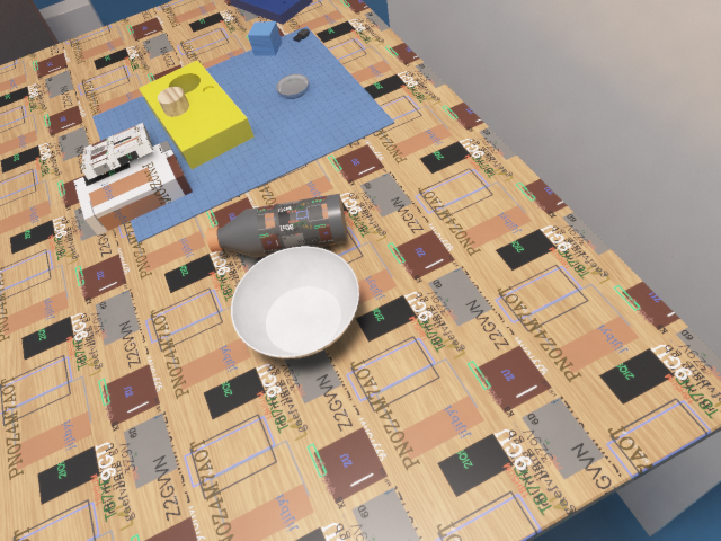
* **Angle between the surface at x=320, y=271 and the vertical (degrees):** 33
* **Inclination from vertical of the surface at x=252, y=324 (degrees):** 34
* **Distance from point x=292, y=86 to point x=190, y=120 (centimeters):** 17
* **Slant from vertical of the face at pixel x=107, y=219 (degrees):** 0
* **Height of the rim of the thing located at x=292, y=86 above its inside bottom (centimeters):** 1
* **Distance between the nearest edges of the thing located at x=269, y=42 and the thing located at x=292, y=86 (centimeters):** 8
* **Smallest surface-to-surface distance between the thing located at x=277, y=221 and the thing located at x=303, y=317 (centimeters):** 2
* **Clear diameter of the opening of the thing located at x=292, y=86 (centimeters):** 5
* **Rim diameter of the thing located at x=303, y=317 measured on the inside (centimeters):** 14
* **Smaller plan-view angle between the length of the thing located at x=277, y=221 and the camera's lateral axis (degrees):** 6
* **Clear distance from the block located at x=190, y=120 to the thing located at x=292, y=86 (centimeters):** 7
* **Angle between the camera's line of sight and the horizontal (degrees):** 54
